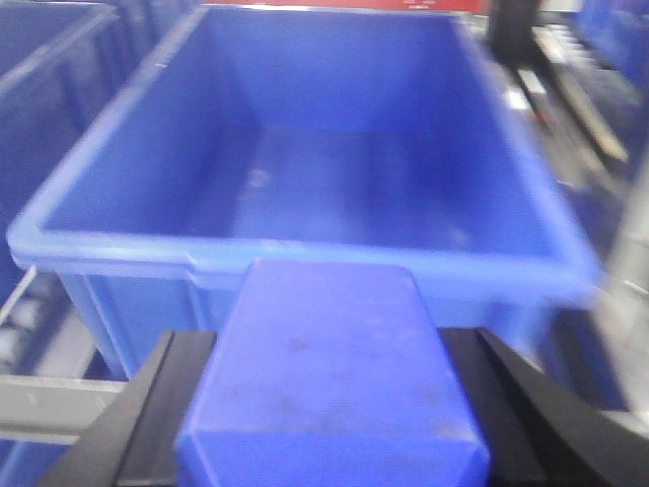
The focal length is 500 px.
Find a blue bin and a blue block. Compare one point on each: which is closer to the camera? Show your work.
Blue bin: pixel (346, 136), depth ≈ 72.0 cm
Blue block: pixel (330, 388), depth ≈ 7.4 cm
Compare the depths: 7.4 < 72.0
Closer: blue block
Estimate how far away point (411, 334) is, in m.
0.087
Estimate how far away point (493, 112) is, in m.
0.468
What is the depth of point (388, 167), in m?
0.658
